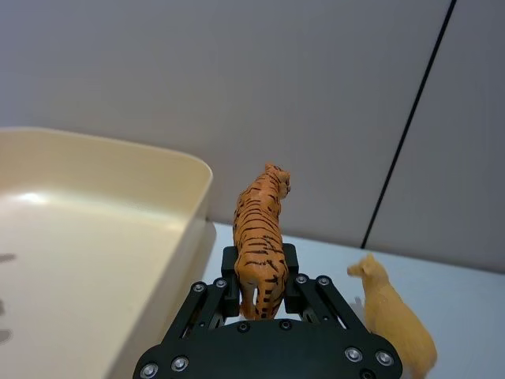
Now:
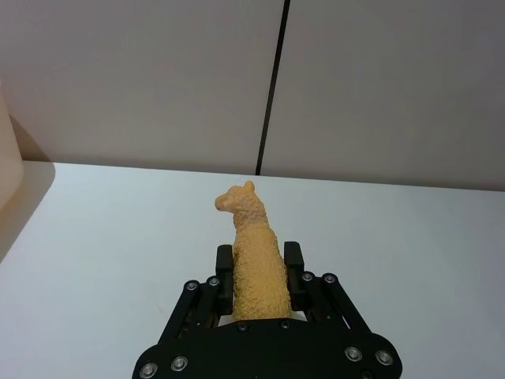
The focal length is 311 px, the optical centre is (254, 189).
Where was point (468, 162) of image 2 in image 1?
out of view
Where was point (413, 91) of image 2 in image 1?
[494, 194]
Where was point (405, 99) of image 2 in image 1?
[486, 201]
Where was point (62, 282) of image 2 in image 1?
hidden
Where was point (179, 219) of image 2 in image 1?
hidden
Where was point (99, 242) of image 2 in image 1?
hidden
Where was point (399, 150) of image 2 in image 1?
[479, 242]
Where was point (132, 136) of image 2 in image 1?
hidden
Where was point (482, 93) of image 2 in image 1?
out of view
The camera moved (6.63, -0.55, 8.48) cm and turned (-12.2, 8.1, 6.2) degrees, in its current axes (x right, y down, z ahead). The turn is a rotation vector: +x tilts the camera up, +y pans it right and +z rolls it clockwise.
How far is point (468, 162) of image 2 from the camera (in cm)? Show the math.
In image 1: out of view, so can't triangulate
Depth by eye ≈ 35.3 cm
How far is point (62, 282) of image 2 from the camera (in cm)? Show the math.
In image 1: hidden, so can't triangulate
Depth by eye ≈ 19.7 cm
